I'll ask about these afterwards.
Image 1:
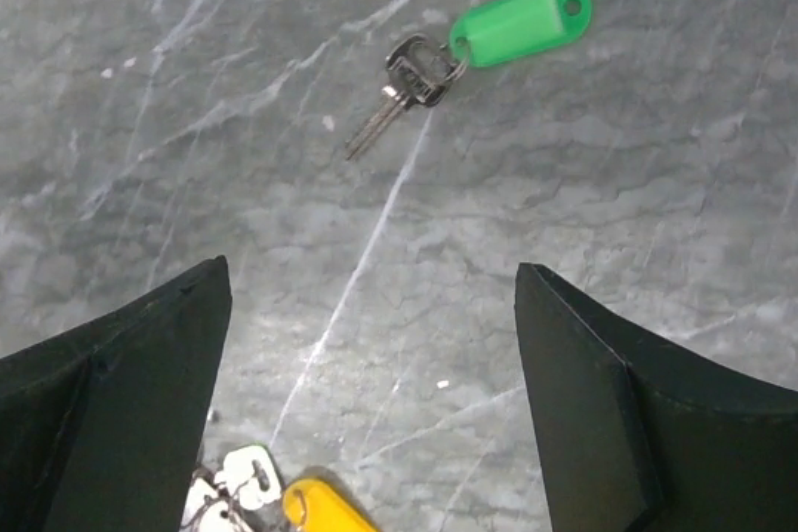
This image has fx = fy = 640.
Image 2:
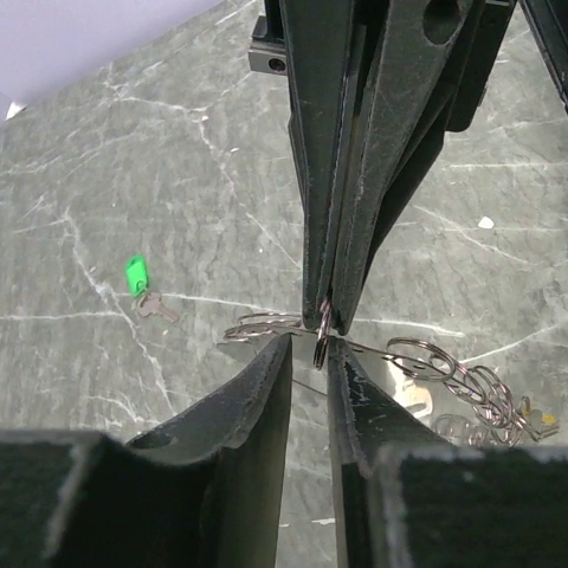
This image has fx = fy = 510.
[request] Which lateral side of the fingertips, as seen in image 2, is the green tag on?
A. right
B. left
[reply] B. left
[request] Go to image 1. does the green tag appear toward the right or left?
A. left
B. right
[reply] B. right
